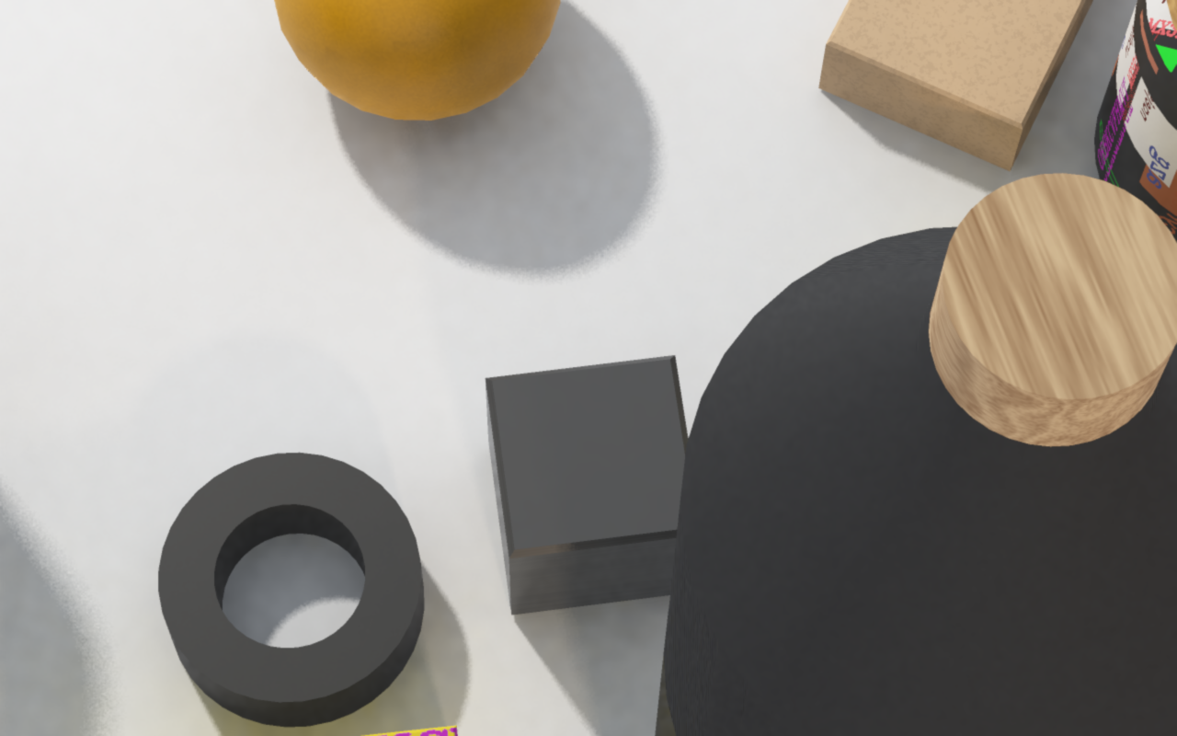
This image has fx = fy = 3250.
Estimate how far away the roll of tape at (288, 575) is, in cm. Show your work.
Actual span ≈ 5.8 cm
Endpoints: (265, 455), (318, 723)
Span in the image = √((318 - 265)² + (723 - 455)²) = 273 px
Depth = focal length · actual span / span in the image = 3250 · 5.8 / 273 = 69.0 cm
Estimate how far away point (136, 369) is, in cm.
72.4
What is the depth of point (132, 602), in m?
0.704
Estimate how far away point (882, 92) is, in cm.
73.9
